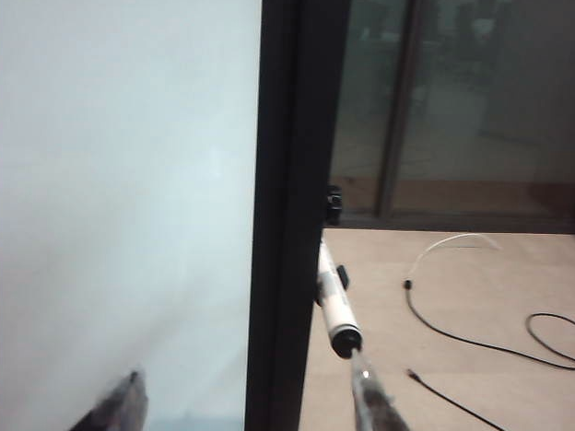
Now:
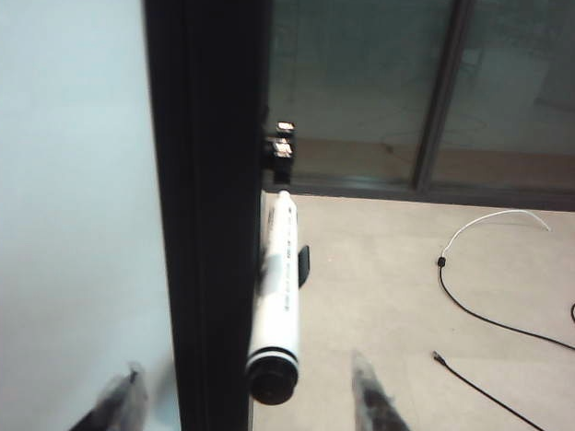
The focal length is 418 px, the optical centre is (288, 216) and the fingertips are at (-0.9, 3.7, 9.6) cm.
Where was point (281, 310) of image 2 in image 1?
[342, 304]
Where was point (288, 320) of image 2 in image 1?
[348, 310]
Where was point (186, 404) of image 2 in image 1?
[252, 392]
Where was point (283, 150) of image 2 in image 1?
[335, 203]
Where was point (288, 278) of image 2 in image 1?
[338, 285]
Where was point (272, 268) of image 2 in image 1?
[327, 280]
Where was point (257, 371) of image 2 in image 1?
[339, 338]
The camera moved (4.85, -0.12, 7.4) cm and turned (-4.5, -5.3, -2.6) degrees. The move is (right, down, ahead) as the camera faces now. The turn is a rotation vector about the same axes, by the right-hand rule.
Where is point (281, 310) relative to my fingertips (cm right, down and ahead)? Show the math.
Same point in image 1: (342, 304)
Lens distortion: small
Without the rotation = (342, 304) rotated by (4.5, 5.3, 2.6) degrees = (378, 275)
Shift in x = 378 - 281 = 97 px
Pixels from centre = 378 - 288 = 90 px
Depth = (focal length * move right - pixels from centre * move ahead) / shift = (418 * 4.85 - 90 * 7.4) / 97 = (2027.3 - 666) / 97 = 1361.3 / 97 = 14.0 cm
Right of the camera = (x - centre x) * depth / focal length = (281 - 288) * 14.0 / 418 = -0.2 cm
Down from the camera = (y - centre y) * depth / focal length = (310 - 216) * 14.0 / 418 = 3.1 cm
From the fingertips = (right, down, depth) - fingertips = (-0.2, 3.1, 14.0) - (-0.9, 3.7, 9.6) = (0.7, -0.6, 4.4) cm
Would closing now pinch that exact spot? no
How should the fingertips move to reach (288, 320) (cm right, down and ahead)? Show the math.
Same point in image 1: (348, 310)
Lens distortion: small
Without the rotation = (348, 310) rotated by (4.5, 5.3, 2.6) degrees = (383, 281)
Shift in x = 383 - 288 = 95 px
Pixels from centre = 383 - 288 = 95 px
Depth = (focal length * move right - pixels from centre * move ahead) / shift = (418 * 4.85 - 95 * 7.4) / 95 = (2027.3 - 703) / 95 = 1324.3 / 95 = 13.9 cm
Right of the camera = (x - centre x) * depth / focal length = (288 - 288) * 13.9 / 418 = 0.0 cm
Down from the camera = (y - centre y) * depth / focal length = (320 - 216) * 13.9 / 418 = 3.5 cm
From the fingertips = (right, down, depth) - fingertips = (0.0, 3.5, 13.9) - (-0.9, 3.7, 9.6) = (0.9, -0.2, 4.3) cm
Would closing now pinch that exact spot? no
